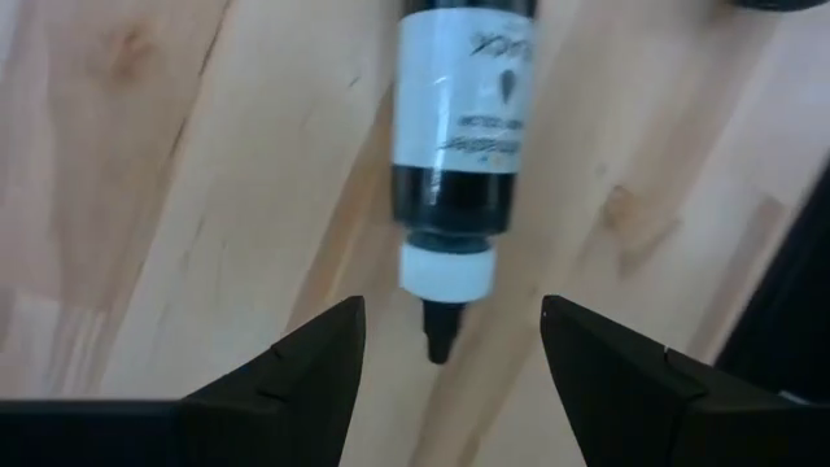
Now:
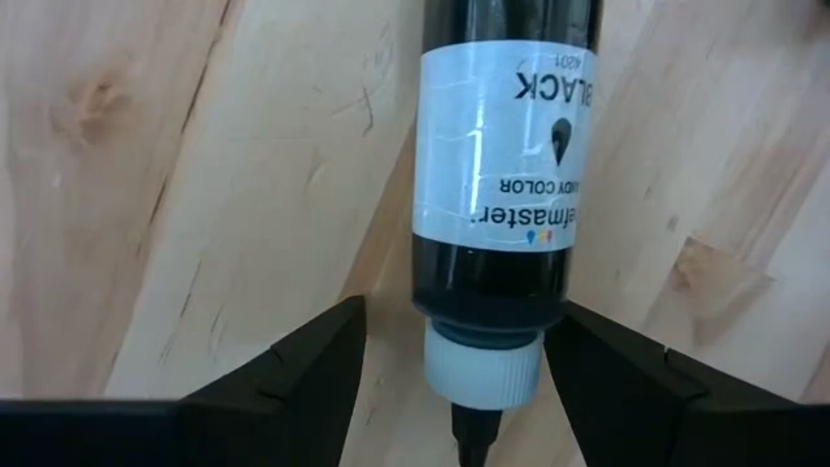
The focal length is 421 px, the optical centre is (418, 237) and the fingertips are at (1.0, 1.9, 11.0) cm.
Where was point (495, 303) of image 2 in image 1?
[456, 212]
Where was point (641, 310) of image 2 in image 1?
[576, 244]
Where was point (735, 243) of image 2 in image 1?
[652, 189]
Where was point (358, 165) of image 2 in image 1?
[345, 113]
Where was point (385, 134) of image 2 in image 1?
[367, 88]
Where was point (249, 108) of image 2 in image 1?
[257, 58]
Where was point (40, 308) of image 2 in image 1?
[73, 226]
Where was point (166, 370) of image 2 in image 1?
[184, 280]
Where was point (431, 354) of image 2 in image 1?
[406, 263]
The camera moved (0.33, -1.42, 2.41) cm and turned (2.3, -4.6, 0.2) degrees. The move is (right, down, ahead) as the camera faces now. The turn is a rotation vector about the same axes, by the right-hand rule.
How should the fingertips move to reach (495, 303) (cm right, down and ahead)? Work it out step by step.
Same point in image 1: (456, 212)
Lens distortion: small
Without the rotation = (456, 212) rotated by (-2.3, 4.6, -0.2) degrees = (490, 229)
Shift in y = 229 - 303 = -74 px
Pixels from centre = 229 - 237 = -8 px
Depth = (focal length × move down - pixels from centre × move ahead) / shift = (421 × (-1.42) - (-8) × 2.41) / (-74) = (-597.82 - (-19.28)) / (-74) = -578.54 / (-74) = 7.8 cm
Right of the camera = (x - centre x) × depth / focal length = (495 - 418) × 7.8 / 421 = 1.4 cm
Down from the camera = (y - centre y) × depth / focal length = (303 - 237) × 7.8 / 421 = 1.2 cm
From the fingertips = (right, down, depth) - fingertips = (1.4, 1.2, 7.8) - (1.0, 1.9, 11.0) = (0.4, -0.7, -3.2) cm
Would the fingertips close on that exact spot? maybe
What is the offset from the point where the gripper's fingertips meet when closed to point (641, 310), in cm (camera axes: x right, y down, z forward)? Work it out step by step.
Same point in image 1: (576, 244)
Lens distortion: small
Without the rotation = (576, 244) rotated by (-2.3, 4.6, -0.2) degrees = (616, 261)
Shift in y = 261 - 310 = -49 px
Pixels from centre = 261 - 237 = 24 px
Depth = (focal length × move down - pixels from centre × move ahead) / shift = (421 × (-1.42) - 24 × 2.41) / (-49) = (-597.82 - 57.84) / (-49) = -655.66 / (-49) = 13.4 cm
Right of the camera = (x - centre x) × depth / focal length = (641 - 418) × 13.4 / 421 = 7.1 cm
Down from the camera = (y - centre y) × depth / focal length = (310 - 237) × 13.4 / 421 = 2.3 cm
From the fingertips = (right, down, depth) - fingertips = (7.1, 2.3, 13.4) - (1.0, 1.9, 11.0) = (6.1, 0.4, 2.4) cm
Would the fingertips close on that exact spot? no
